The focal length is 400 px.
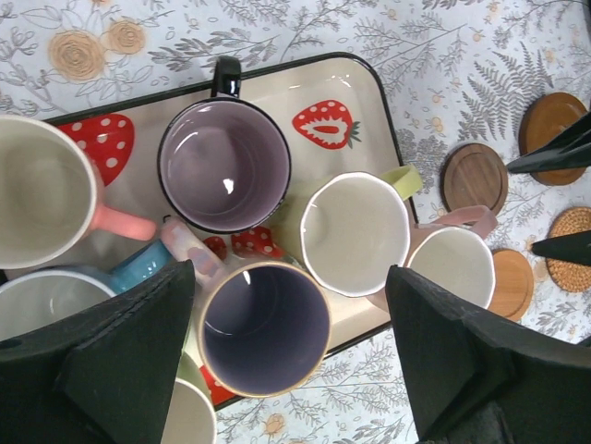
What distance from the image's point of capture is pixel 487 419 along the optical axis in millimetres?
76

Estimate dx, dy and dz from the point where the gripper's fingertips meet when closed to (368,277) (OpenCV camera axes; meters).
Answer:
(0.054, 0.019, 0.131)

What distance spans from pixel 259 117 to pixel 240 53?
11.3 centimetres

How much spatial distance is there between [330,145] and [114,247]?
0.21 metres

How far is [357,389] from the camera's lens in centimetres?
40.4

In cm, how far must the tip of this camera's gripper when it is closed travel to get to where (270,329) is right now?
20.0

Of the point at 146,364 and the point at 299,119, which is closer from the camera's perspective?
the point at 146,364

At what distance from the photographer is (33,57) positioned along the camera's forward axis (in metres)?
0.30

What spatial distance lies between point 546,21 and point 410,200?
0.29 m

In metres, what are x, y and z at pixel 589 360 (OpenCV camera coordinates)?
(0.046, 0.021, 0.060)

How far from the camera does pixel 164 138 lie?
0.25m

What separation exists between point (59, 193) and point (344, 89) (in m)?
0.26

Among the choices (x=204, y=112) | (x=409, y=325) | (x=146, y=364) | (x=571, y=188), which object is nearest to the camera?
(x=146, y=364)

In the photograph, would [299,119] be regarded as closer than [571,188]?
Yes

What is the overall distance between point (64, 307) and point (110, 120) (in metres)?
0.15

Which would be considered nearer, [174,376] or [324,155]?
[174,376]

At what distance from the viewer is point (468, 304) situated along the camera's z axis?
102 millimetres

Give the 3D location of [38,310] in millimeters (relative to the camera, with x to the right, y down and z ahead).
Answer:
(-189, 65, 290)

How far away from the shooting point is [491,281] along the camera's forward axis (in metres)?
0.30

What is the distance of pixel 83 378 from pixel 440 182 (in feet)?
1.34

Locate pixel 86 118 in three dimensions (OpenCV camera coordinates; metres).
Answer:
(-0.159, -0.078, 0.302)

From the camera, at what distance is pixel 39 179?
0.981 ft

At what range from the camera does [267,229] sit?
0.36 meters

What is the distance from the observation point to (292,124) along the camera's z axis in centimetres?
36.5

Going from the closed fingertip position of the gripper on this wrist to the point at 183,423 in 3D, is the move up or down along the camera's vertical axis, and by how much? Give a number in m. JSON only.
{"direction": "down", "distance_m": 0.116}

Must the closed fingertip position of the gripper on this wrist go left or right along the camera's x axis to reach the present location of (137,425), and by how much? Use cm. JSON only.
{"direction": "left", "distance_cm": 3.7}

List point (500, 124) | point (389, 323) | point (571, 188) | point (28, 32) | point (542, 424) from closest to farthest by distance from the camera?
point (542, 424) → point (28, 32) → point (389, 323) → point (500, 124) → point (571, 188)
